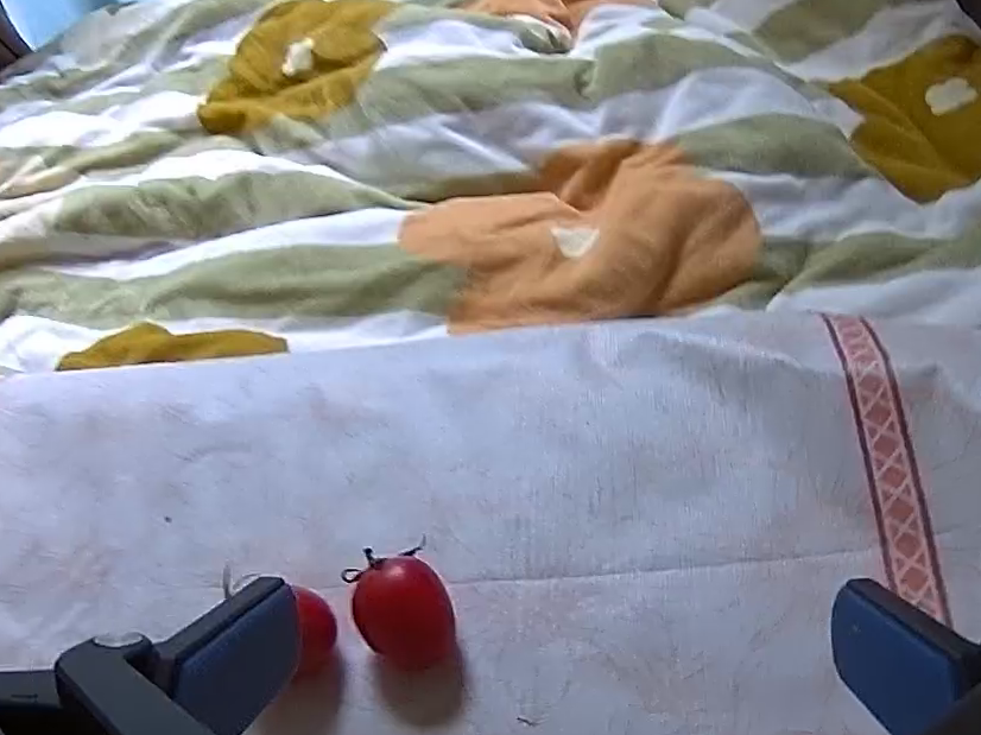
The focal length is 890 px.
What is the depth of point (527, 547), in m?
0.29
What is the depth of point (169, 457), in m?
0.34
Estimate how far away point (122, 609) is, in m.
0.29
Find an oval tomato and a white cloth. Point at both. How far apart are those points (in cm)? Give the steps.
Oval tomato: at (404, 610), depth ≈ 25.4 cm
White cloth: at (641, 513), depth ≈ 29.2 cm
Difference across the image ≈ 7.7 cm
Depth difference = 29.2 - 25.4 = 3.8 cm
Distance = sqrt(difference across the image^2 + depth difference^2) = sqrt(7.7^2 + 3.8^2) = 8.6 cm
